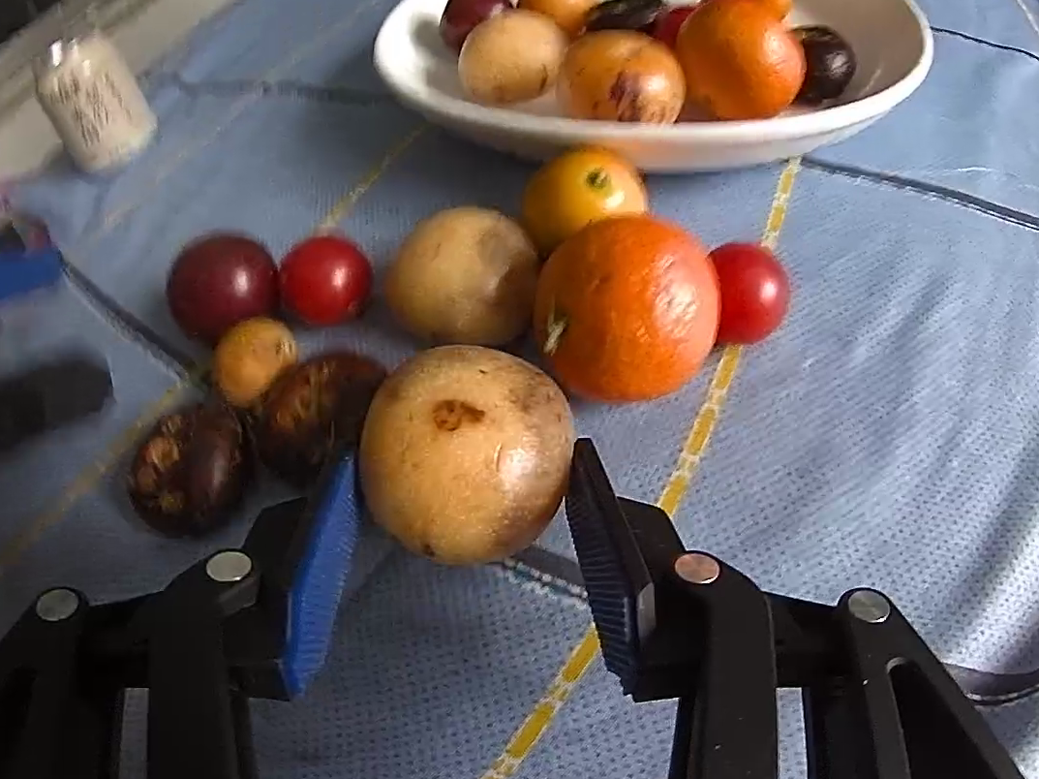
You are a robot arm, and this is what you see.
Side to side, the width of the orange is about 43 millimetres.
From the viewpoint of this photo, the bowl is 149 millimetres away.
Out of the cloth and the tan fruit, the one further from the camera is the cloth.
